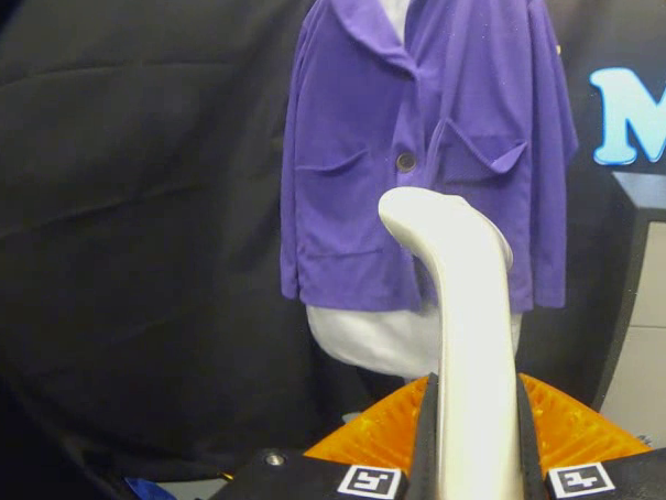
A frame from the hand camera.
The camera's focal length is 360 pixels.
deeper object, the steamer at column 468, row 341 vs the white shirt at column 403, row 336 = white shirt
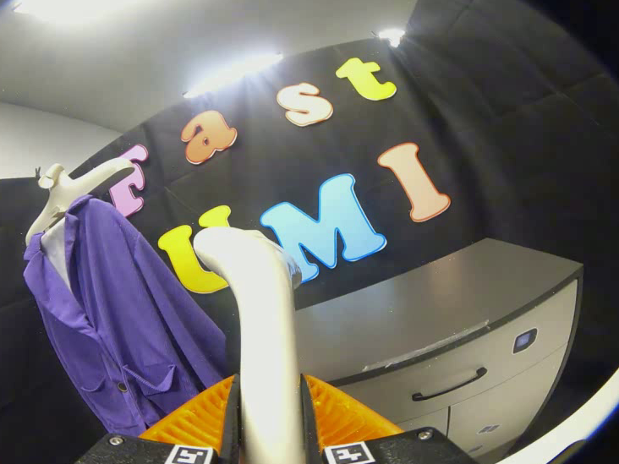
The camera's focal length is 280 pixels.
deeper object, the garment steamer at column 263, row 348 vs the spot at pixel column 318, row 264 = spot at pixel column 318, row 264
